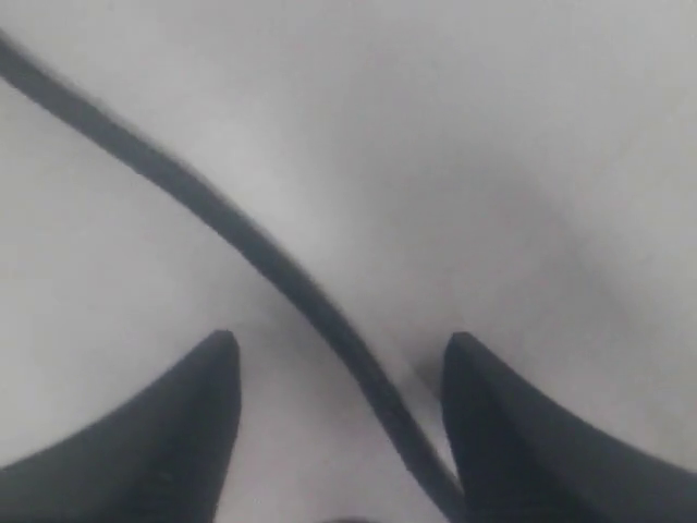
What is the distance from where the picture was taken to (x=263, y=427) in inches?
5.39

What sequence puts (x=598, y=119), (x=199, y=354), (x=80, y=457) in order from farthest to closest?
1. (x=598, y=119)
2. (x=199, y=354)
3. (x=80, y=457)

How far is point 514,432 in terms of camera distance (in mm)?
79

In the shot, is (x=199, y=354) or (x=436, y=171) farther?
(x=436, y=171)

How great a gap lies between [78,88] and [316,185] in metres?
0.06

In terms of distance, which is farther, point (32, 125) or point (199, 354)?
point (32, 125)

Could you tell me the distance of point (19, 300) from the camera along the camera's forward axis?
0.448 ft

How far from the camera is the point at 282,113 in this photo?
0.13 m

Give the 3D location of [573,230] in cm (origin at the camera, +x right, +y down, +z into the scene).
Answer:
(5.3, -0.2, 12.7)

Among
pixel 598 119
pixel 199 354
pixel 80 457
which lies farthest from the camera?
pixel 598 119

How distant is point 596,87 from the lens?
12.3 centimetres

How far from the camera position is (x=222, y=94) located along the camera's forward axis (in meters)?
0.13

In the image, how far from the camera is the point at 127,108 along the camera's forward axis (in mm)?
129

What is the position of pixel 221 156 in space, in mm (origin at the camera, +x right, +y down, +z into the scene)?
(-30, -20, 130)

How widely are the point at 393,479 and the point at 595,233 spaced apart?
0.257 ft

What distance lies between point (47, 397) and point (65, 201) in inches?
2.00

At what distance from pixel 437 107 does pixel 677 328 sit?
0.255ft

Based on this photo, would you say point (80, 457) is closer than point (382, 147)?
Yes

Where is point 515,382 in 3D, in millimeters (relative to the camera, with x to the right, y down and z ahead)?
(29, 25, 93)

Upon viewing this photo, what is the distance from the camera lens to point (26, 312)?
0.448ft

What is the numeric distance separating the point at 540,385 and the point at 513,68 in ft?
0.25

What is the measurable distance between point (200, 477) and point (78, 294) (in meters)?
0.07

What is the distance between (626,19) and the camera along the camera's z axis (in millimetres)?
121
